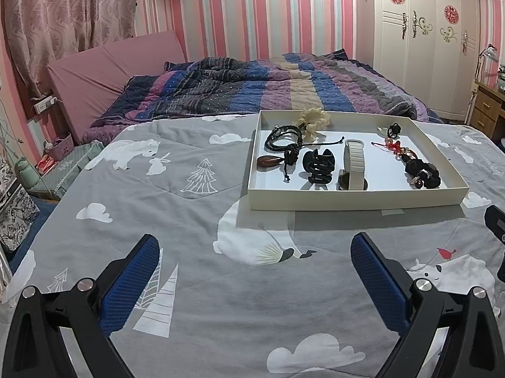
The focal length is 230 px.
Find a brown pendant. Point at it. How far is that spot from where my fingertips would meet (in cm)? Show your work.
Where the fingertips would meet: pixel (252, 232), depth ≈ 13.1 cm
Brown pendant: pixel (265, 161), depth ≈ 34.9 cm
Ahead = object depth - fingertip depth = 34.9 - 13.1 = 21.8 cm
Right of the fingertips ≈ 1.8 cm
Down from the fingertips ≈ -5.0 cm
Straight-line distance = √(ahead² + right² + down²) = √(21.8² + 1.8² + (-5.0)²) = 22.4 cm
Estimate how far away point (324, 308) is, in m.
0.18
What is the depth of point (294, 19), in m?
2.31
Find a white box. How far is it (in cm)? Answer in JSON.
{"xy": [381, 180], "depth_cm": 31.2}
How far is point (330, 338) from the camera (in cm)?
15.1
